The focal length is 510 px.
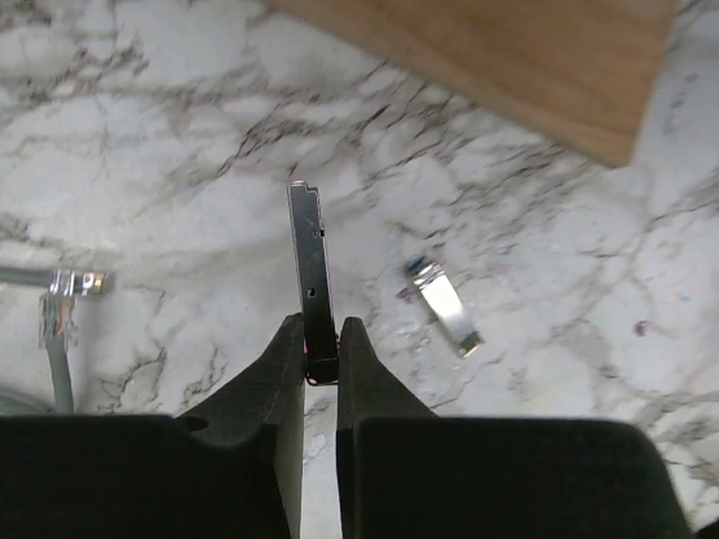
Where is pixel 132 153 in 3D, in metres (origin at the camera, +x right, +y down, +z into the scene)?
(-0.102, -0.052, 0.224)

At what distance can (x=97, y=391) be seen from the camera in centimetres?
22.5

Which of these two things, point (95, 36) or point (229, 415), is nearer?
point (229, 415)

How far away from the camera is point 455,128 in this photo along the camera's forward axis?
267 millimetres

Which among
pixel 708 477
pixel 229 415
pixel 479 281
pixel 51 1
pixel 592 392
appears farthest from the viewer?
pixel 708 477

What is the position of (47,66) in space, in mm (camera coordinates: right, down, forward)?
(-135, -88, 213)

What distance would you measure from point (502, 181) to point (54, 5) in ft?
0.749

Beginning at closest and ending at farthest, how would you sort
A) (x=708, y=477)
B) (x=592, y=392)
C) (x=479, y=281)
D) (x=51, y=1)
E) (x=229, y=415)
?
(x=229, y=415)
(x=51, y=1)
(x=479, y=281)
(x=592, y=392)
(x=708, y=477)

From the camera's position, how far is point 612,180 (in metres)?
0.296

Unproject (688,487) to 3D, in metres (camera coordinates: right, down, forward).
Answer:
(0.208, 0.138, 0.322)

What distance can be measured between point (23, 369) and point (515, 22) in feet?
0.941

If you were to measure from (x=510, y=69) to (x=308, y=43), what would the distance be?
0.341ft

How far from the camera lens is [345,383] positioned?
0.097 m

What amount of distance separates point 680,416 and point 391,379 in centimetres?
30.2

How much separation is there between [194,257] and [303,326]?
0.119 metres

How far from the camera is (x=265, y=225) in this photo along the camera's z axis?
24.2 cm

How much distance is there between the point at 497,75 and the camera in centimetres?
25.8

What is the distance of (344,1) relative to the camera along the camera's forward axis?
235mm

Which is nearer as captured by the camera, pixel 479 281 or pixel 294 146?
pixel 294 146

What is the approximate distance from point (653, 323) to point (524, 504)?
1.066 ft

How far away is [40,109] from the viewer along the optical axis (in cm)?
21.3

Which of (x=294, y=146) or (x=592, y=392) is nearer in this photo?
(x=294, y=146)

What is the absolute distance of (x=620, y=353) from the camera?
303 mm
